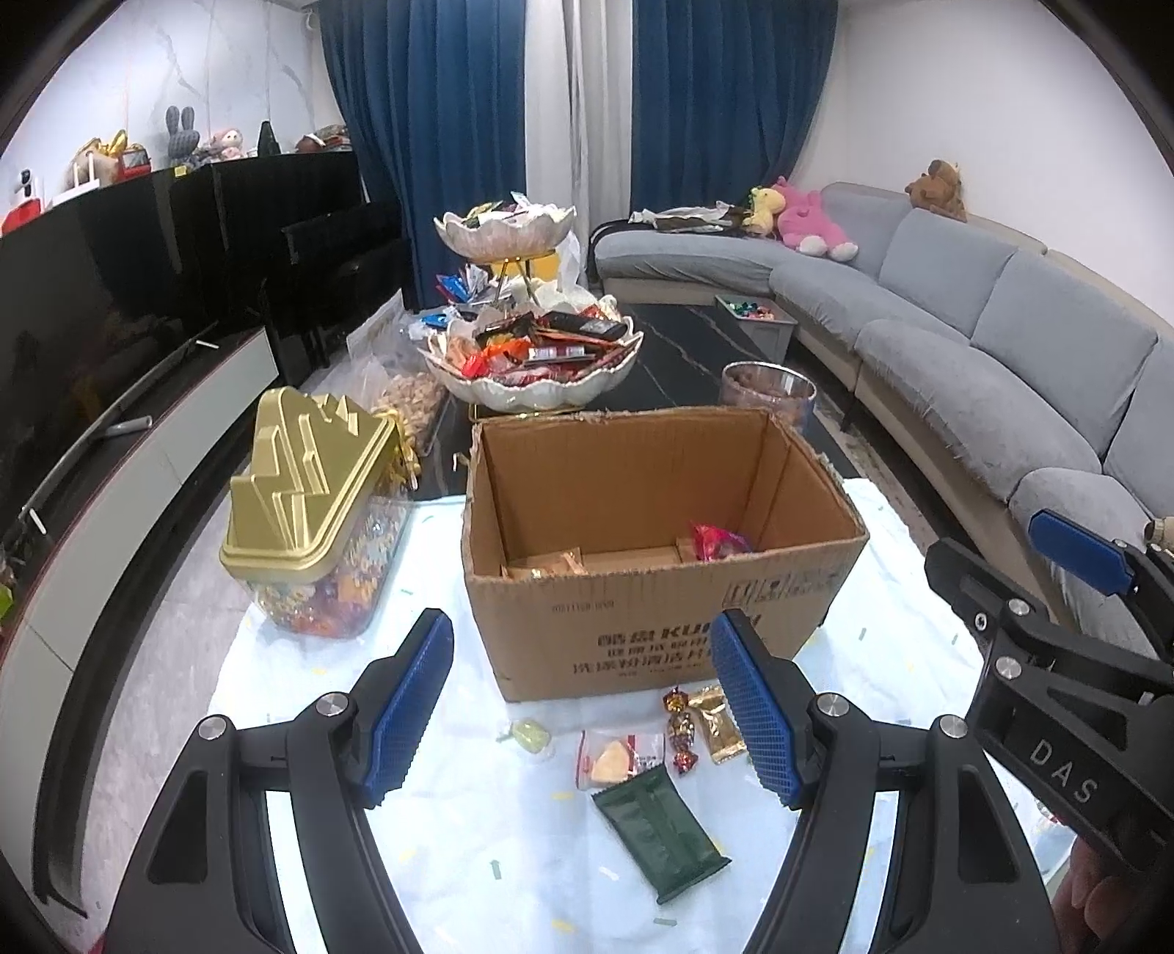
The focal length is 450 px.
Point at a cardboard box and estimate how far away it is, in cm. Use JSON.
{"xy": [617, 488], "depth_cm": 36.5}
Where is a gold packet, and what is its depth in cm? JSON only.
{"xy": [723, 740], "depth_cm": 27.6}
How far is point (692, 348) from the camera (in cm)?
80.2
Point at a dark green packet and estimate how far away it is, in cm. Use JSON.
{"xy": [658, 829], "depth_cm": 22.5}
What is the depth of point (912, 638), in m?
0.322
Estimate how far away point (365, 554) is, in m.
0.359
